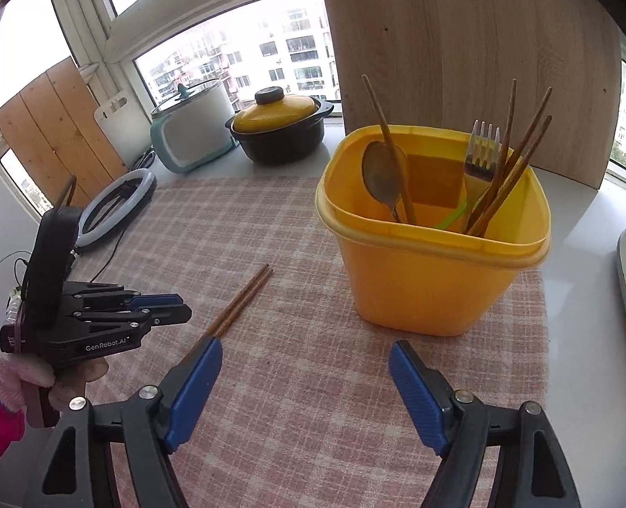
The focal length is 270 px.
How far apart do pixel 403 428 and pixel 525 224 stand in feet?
0.587

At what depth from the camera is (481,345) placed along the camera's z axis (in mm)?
200

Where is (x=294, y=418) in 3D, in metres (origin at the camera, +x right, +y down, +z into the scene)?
(-0.014, 0.140, 0.196)

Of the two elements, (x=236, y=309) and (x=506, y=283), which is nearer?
(x=506, y=283)

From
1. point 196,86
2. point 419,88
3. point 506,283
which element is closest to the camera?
point 506,283

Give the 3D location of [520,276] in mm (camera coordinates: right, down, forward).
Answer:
(233, 21, 230)

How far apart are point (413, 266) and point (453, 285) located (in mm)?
30

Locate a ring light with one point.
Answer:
[116, 207]

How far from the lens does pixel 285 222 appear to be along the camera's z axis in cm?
34.6

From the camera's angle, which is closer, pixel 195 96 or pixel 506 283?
pixel 506 283

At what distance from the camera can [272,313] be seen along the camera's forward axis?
0.873ft

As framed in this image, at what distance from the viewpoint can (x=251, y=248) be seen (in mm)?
328

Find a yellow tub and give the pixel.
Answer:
[430, 270]

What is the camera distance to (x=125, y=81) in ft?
1.689

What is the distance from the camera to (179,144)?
448 millimetres

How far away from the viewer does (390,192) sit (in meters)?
0.207

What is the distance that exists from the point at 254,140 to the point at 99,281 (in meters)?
0.364

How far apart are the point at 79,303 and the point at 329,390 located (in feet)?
0.765

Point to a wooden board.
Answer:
(465, 53)

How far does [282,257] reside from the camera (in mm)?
310
